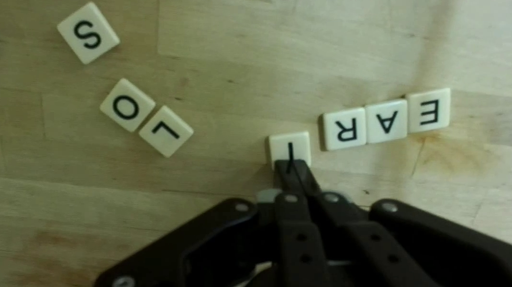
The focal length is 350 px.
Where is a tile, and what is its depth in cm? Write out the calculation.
Pixel: (85, 29)
Opposite edges: (70, 46), (106, 21)
Size in the image = √((106 − 70)² + (46 − 21)²) = 44 px
Real size ≈ 1.9 cm
Depth = focal length × real size ÷ size in the image = 350 × 1.9 ÷ 44 = 15.1 cm
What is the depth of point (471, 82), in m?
0.158
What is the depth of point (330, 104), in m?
0.161
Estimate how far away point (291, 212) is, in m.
0.118
